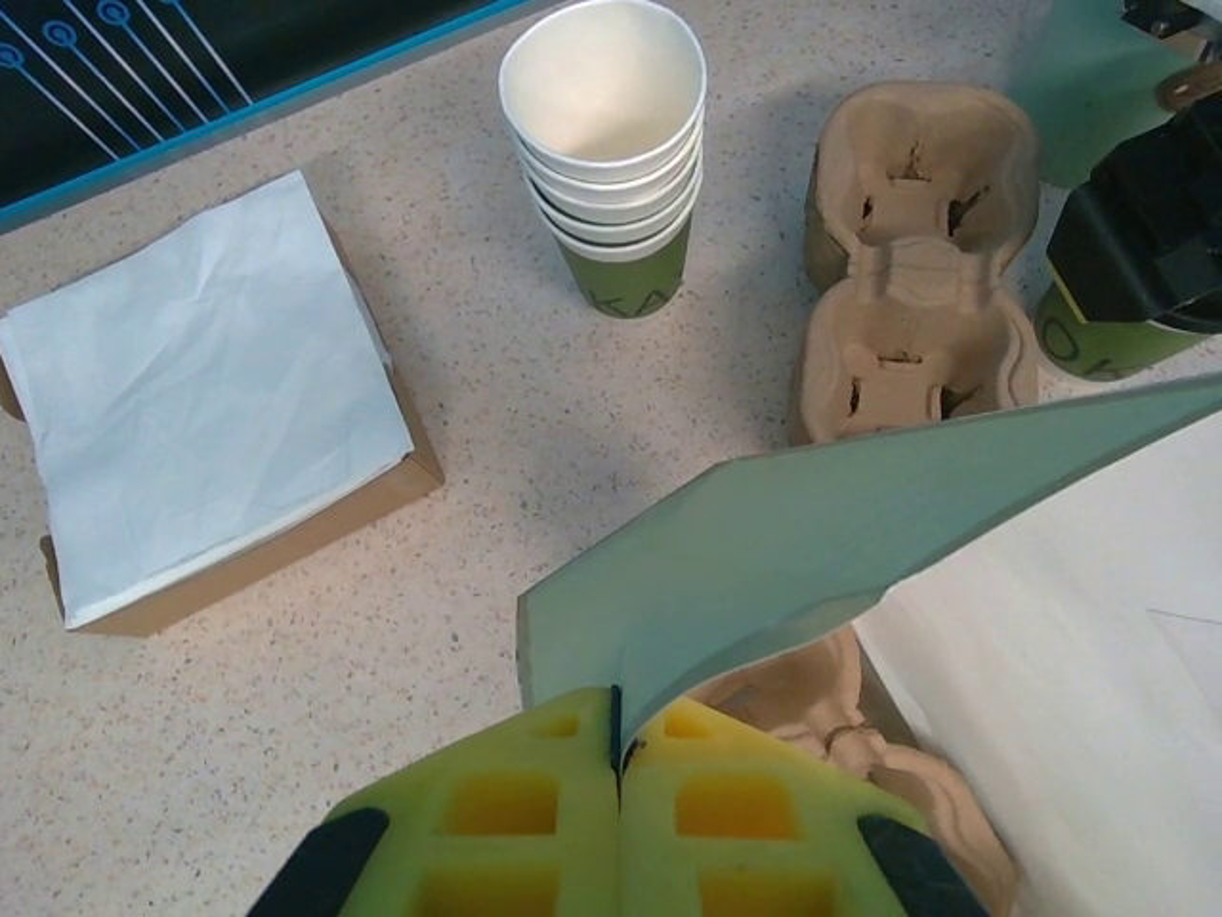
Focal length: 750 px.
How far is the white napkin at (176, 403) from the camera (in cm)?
42.9
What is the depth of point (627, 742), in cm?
7.5
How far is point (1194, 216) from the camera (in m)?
0.275
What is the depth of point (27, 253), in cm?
53.5
